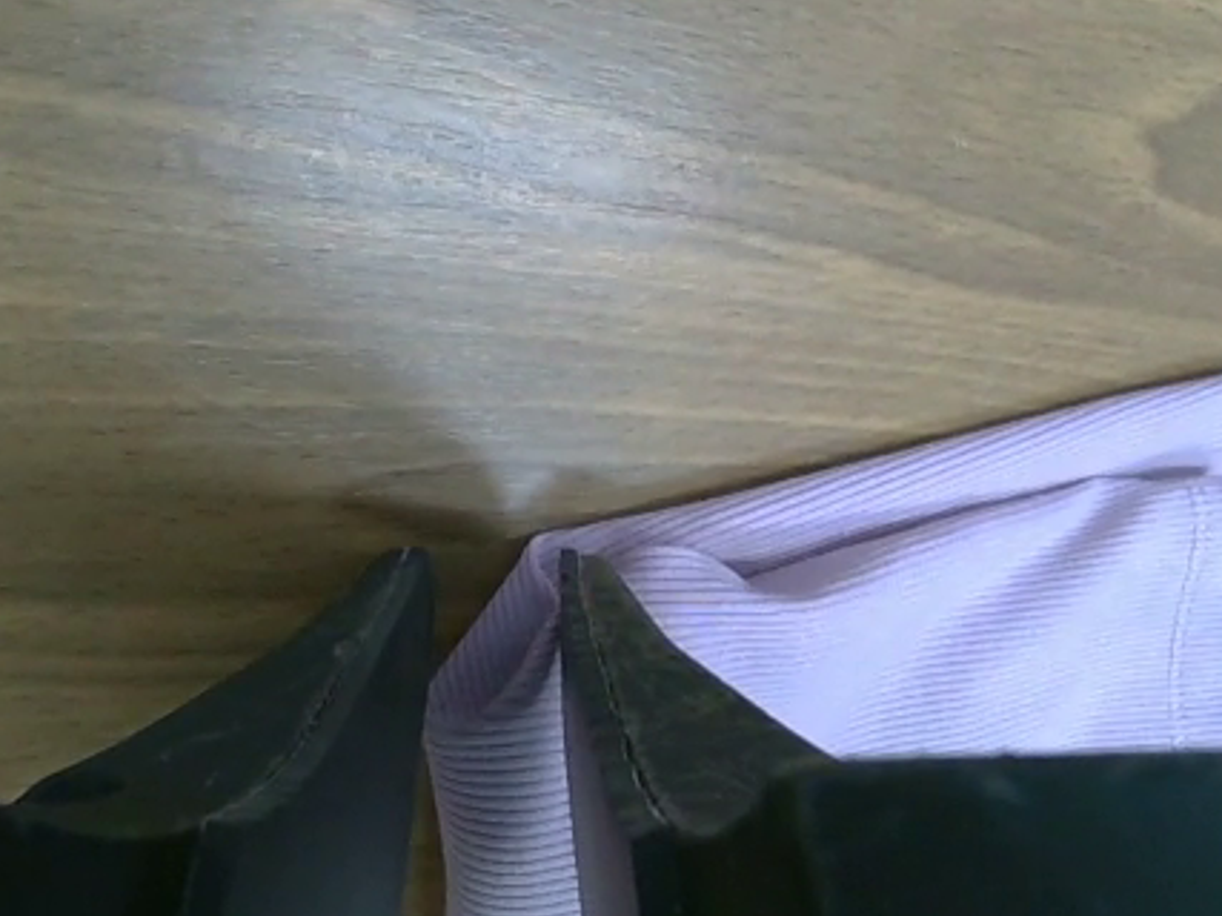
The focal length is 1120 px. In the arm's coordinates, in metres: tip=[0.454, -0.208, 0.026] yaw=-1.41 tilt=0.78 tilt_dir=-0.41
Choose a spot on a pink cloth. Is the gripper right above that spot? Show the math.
Pink cloth: at (1197, 562)
Spot straight below the gripper: (468, 554)
Error right in the picture ≈ 0.148 m
Error up in the picture ≈ -0.024 m
Picture right, in the arm's axes = (cos(yaw), sin(yaw)) = (cos(-1.41), sin(-1.41)) = (0.160, -0.987)
Picture up, in the arm's axes = (-sin(yaw), cos(yaw)) = (0.987, 0.160)
Move = error right * picture right + error up * picture up = 0.148 * (0.160, -0.987) + (-0.024) * (0.987, 0.160) = (0.000, -0.150) m
Target = tip + move = (0.454, -0.208) + (0.000, -0.150) = (0.454, -0.358) m
Distance to move = sqrt(0.000^2 + (-0.150)^2) = 0.150 m
Lined up (within 0.02 m)? 0.150 >= 0.02, so no
